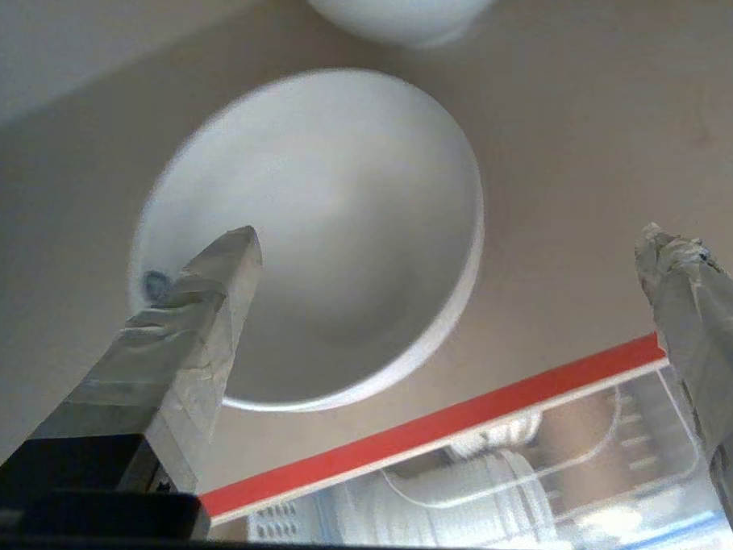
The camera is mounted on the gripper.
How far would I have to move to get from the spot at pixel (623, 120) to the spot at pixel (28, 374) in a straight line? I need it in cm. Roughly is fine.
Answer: That's roughly 29 centimetres.
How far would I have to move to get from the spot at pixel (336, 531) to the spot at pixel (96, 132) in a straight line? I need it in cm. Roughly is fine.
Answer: That's roughly 29 centimetres.
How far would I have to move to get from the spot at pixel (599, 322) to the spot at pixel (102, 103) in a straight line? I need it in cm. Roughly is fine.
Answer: That's roughly 29 centimetres.
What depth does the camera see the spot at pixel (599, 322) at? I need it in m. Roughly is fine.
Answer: It's about 0.18 metres away.
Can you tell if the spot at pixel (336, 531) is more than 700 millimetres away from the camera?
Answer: No
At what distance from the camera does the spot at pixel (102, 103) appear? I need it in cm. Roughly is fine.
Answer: 31 centimetres or so.
